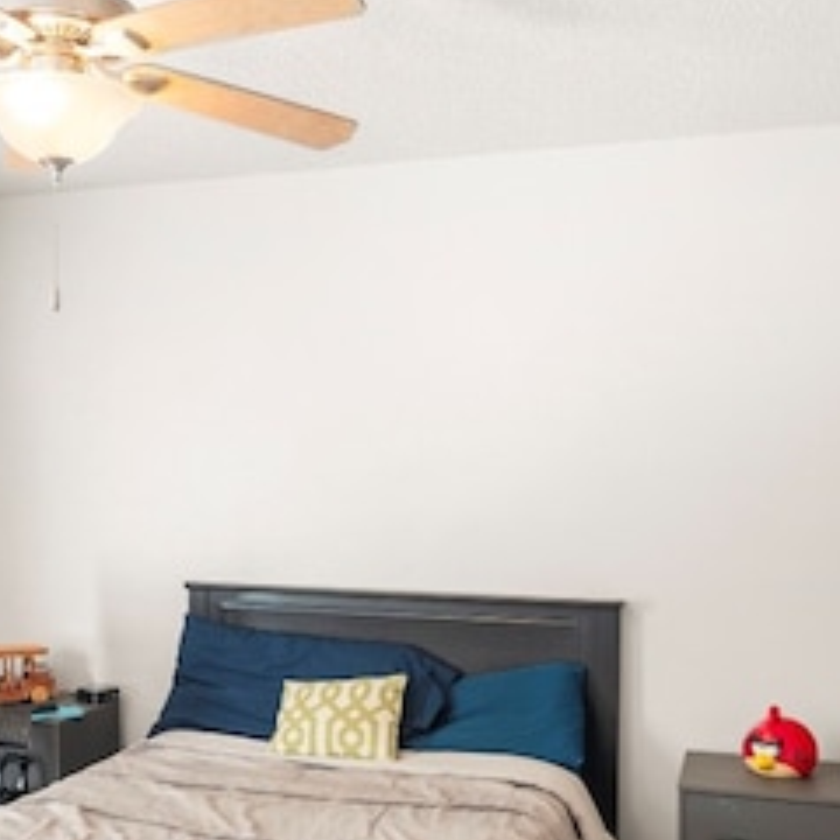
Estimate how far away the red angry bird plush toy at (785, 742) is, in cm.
310.0
